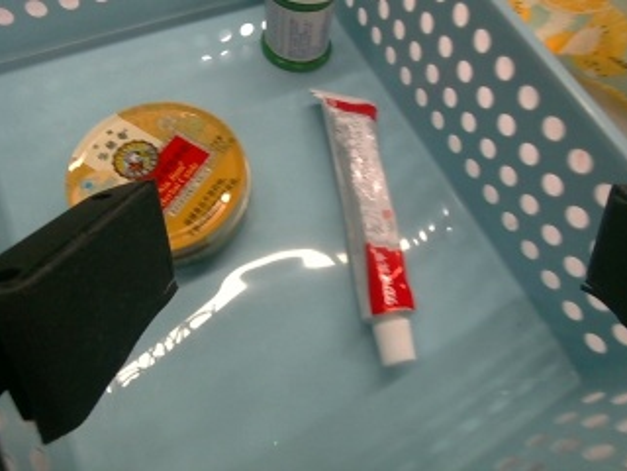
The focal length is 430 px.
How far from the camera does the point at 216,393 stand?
168mm

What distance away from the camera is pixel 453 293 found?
18.7 cm

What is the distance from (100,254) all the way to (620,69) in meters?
0.267

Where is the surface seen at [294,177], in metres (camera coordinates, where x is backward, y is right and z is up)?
(-0.207, -0.008, 0.028)

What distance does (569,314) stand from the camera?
0.545 ft

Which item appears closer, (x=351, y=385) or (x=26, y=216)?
(x=351, y=385)

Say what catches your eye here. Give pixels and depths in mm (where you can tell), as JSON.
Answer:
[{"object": "tube", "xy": [369, 230], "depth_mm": 174}, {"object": "basket floor", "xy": [259, 391], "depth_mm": 169}, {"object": "tin", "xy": [165, 175]}, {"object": "bottle", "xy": [296, 32], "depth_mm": 212}]

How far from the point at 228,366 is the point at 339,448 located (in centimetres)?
5.4

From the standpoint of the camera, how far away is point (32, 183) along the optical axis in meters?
0.201

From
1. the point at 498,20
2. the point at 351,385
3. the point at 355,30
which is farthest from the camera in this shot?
the point at 355,30

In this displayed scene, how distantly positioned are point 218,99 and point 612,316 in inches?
7.96

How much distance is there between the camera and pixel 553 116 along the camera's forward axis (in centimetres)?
14.1

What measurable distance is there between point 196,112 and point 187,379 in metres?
0.111

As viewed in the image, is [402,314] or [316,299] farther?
[316,299]

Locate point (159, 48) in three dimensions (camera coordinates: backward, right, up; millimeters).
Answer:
(-235, -82, 101)

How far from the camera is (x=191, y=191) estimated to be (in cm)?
17.5

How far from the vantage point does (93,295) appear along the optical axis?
0.071 meters

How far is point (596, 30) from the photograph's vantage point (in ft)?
0.736
